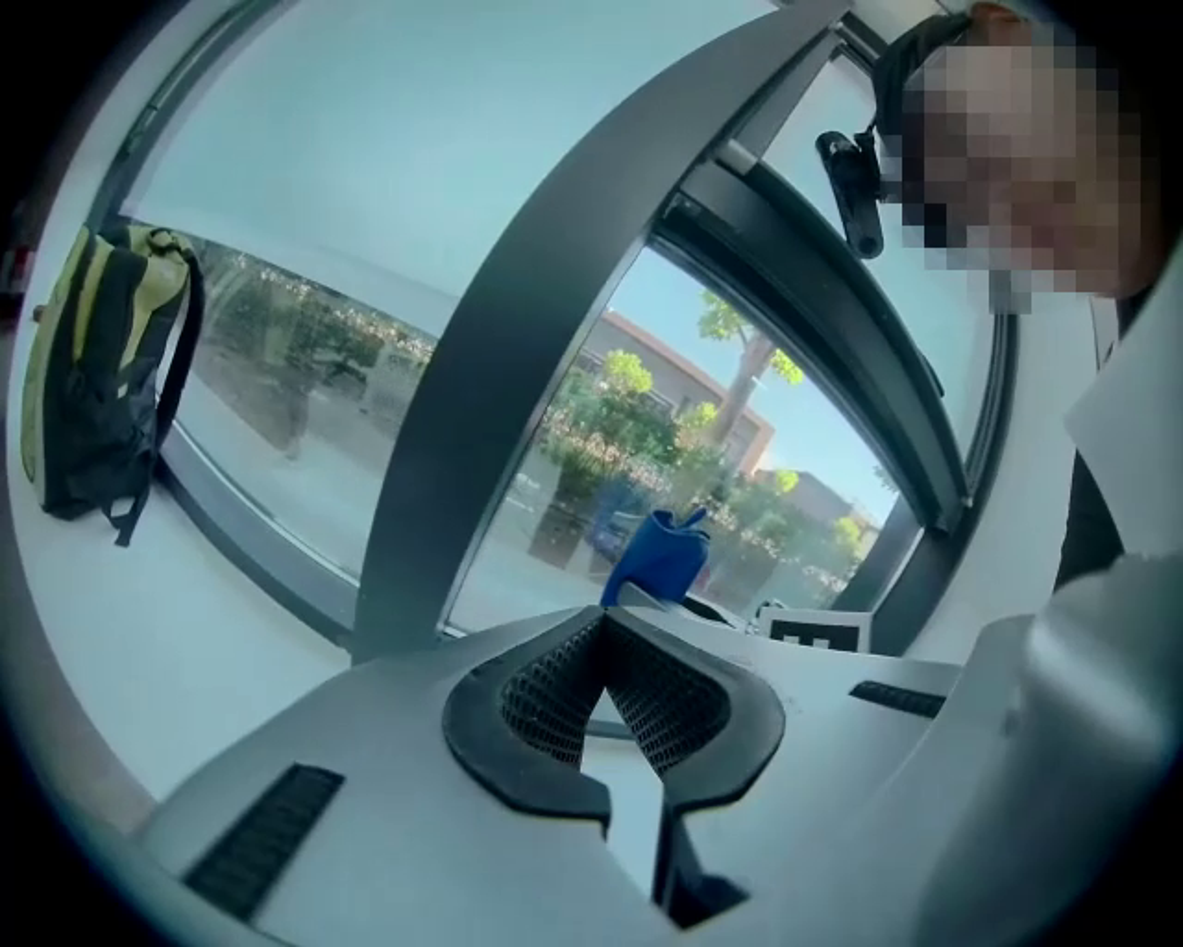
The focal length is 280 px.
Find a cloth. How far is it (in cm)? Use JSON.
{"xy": [658, 555], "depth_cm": 22.5}
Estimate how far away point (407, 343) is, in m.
0.271
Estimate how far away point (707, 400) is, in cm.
36.0
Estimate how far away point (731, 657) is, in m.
0.067
